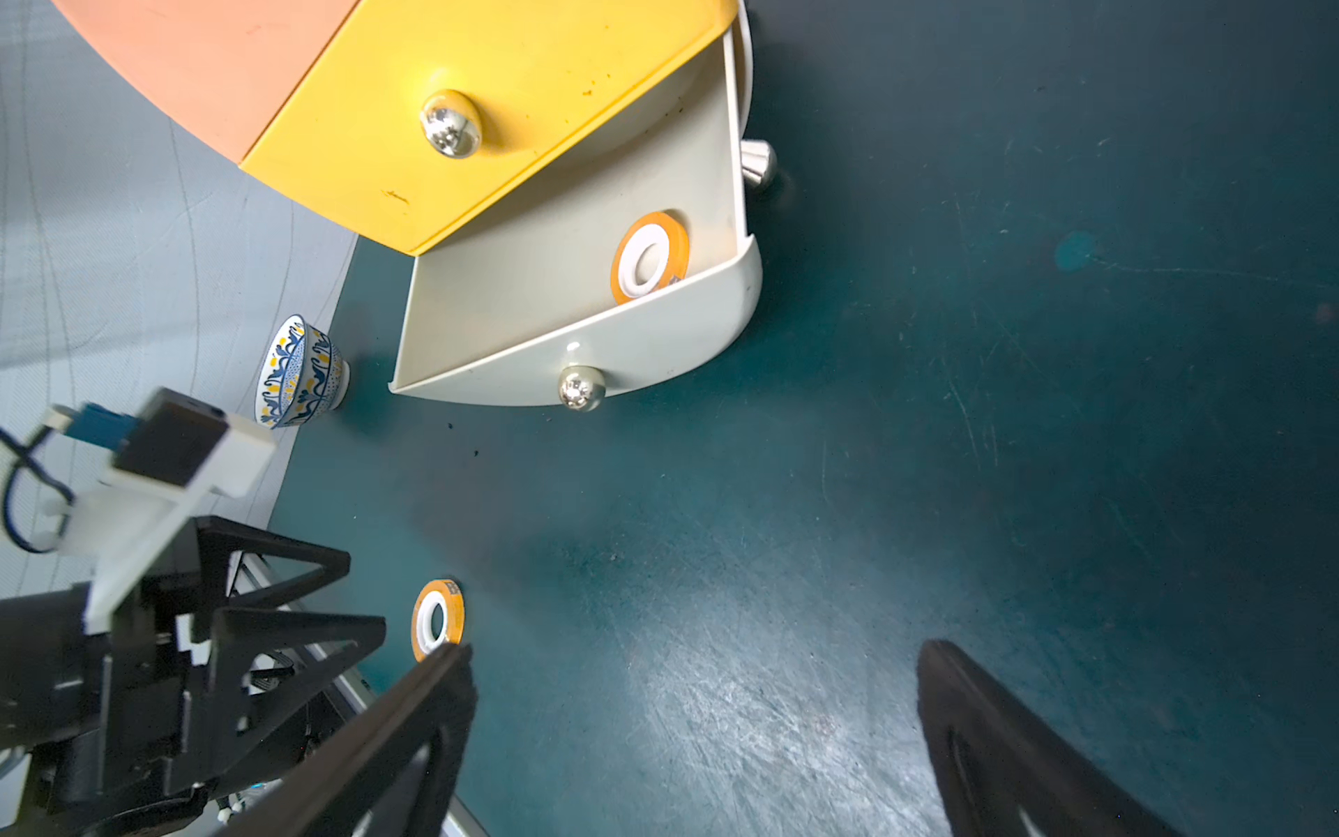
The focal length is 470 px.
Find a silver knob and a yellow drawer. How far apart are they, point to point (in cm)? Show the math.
Silver knob: at (448, 114), depth ≈ 18.6 cm
Yellow drawer: at (551, 65), depth ≈ 18.3 cm
Offset in the image plane ≈ 4.5 cm
Depth offset = 18.6 − 18.3 = 0.3 cm
Distance = √(offset in the image plane² + depth offset²) = √(4.5² + 0.3²) = 4.5 cm
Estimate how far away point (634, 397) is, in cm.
28.9
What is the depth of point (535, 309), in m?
0.316
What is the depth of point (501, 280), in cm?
31.1
